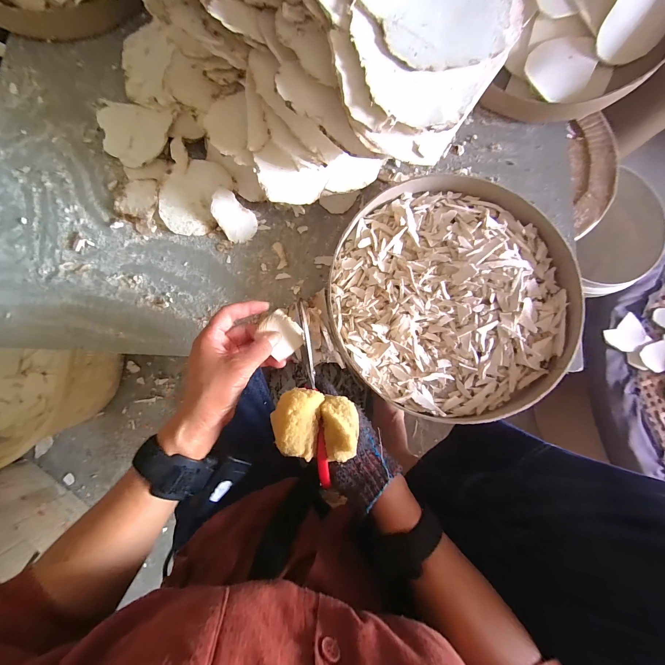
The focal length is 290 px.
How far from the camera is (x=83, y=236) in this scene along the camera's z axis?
387 millimetres

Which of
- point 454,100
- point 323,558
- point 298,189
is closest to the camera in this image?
point 454,100

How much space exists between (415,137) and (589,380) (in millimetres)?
678

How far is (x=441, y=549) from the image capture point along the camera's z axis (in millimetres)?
262

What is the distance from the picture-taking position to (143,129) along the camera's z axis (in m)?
0.388

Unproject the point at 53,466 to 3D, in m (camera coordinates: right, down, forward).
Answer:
(-0.831, 0.398, 0.873)

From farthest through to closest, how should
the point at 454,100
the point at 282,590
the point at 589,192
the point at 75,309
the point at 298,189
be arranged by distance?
the point at 589,192
the point at 75,309
the point at 298,189
the point at 454,100
the point at 282,590

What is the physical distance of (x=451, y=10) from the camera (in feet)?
0.821

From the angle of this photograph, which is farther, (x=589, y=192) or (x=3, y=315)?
(x=589, y=192)

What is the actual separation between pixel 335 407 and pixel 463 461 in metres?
0.241

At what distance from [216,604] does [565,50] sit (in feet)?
2.275

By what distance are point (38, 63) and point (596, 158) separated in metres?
0.818

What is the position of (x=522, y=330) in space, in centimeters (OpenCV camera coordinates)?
(23.7, -0.2, 36.5)

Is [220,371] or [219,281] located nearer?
[220,371]

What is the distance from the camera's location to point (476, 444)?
0.409 meters

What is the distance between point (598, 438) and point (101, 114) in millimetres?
1050

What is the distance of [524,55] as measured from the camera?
15.55 inches

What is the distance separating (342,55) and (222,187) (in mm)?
203

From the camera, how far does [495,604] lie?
246 mm

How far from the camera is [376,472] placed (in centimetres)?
27.5

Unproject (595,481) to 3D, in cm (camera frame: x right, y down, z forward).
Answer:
(25.3, 14.3, 28.2)

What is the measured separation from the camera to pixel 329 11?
235mm

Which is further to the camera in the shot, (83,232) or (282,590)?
(83,232)
